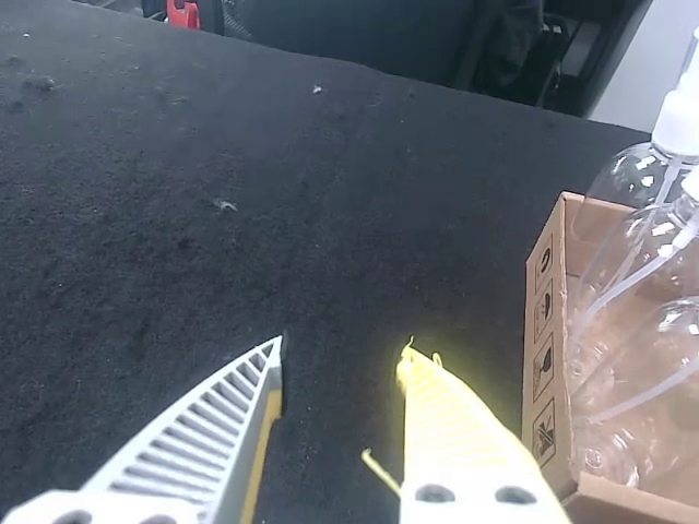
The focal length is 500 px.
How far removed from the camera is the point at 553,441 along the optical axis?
0.18m

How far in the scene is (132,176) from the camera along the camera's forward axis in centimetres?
31.7

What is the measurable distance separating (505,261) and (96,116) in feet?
0.97

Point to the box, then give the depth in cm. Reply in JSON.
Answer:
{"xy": [546, 329], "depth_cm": 22.5}

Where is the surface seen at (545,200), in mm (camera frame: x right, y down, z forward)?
(143, -39, 342)

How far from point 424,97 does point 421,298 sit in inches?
8.56

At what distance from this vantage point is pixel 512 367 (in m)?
0.25

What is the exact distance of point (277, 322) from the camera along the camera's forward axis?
0.25m

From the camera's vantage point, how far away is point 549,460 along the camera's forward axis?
0.575 feet

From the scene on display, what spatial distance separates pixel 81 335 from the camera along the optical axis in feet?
0.78

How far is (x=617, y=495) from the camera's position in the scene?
149 mm

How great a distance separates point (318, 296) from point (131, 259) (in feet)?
0.34

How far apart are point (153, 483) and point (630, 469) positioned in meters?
0.21

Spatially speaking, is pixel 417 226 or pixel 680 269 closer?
pixel 680 269

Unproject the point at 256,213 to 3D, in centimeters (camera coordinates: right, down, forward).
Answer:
(-4.9, -2.7, 30.5)

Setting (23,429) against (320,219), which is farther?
(320,219)

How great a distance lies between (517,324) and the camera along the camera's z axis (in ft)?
0.88
